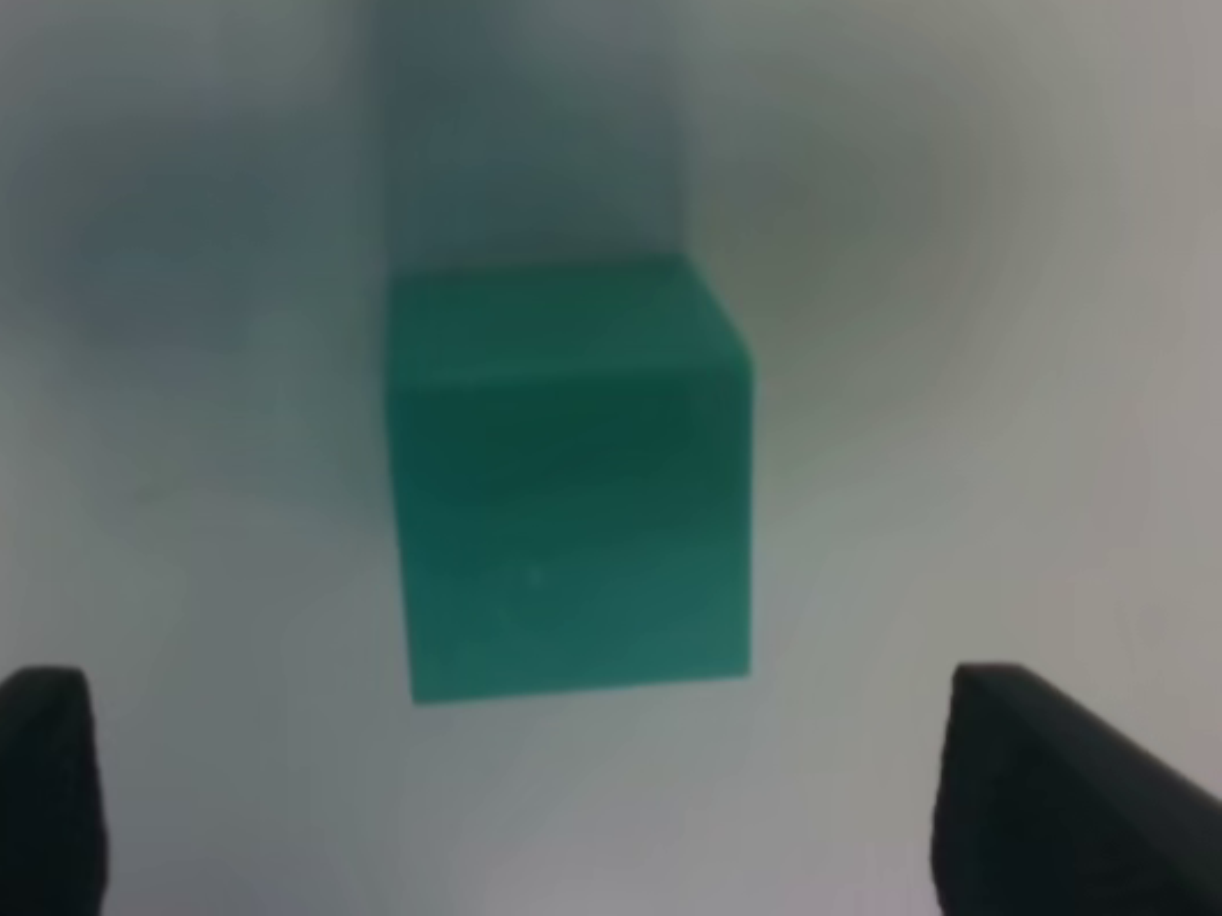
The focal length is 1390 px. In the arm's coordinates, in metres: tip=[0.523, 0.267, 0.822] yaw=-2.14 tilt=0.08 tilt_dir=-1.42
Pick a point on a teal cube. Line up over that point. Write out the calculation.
Teal cube: at (569, 403)
Where the gripper would land: (489, 411)
Offset right in the image ~ 0.006 m
Offset up in the image ~ 0.016 m
Image right, in the arm's axes = (cos(yaw), sin(yaw)) = (cos(-2.14), sin(-2.14)) = (-0.539, -0.842)
Image up, in the arm's axes = (-sin(yaw), cos(yaw)) = (0.842, -0.539)
Move = offset right * image right + offset up * image up = 0.006 * (-0.539, -0.842) + 0.016 * (0.842, -0.539) = (0.010, -0.014) m
Goal = tip + move = (0.523, 0.267) + (0.010, -0.014) = (0.533, 0.253) m
Distance to move = sqrt(0.010**2 + (-0.014)**2) = 0.017 m
Lined up before the move (within 0.02 m)? 0.017 < 0.02, so yes
